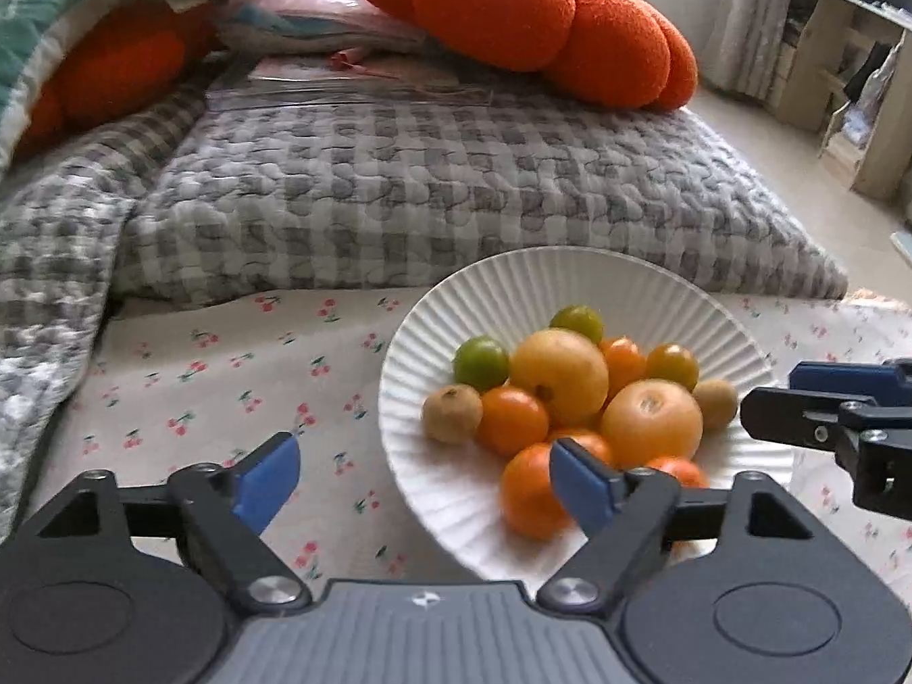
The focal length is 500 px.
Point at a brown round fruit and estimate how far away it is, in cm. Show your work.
Location: (452, 411)
Edges: (420, 412), (481, 417)
Size in pixels = √((481 − 420)² + (417 − 412)²) = 61 px
Physical size ≈ 2.6 cm
Distance from the camera = focal length × physical size / size in pixels = 500 × 2.6 / 61 = 21.3 cm
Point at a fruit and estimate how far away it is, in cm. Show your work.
Location: (559, 373)
Edges: (527, 337), (600, 409)
Size in pixels = √((600 − 527)² + (409 − 337)²) = 103 px
Physical size ≈ 5.0 cm
Distance from the camera = focal length × physical size / size in pixels = 500 × 5.0 / 103 = 24.3 cm
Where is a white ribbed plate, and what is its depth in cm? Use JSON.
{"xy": [582, 285], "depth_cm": 28.9}
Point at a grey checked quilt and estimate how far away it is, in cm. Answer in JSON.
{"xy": [440, 190], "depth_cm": 31.1}
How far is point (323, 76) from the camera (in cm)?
40.3
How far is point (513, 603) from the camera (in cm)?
5.8
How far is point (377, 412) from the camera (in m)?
0.267
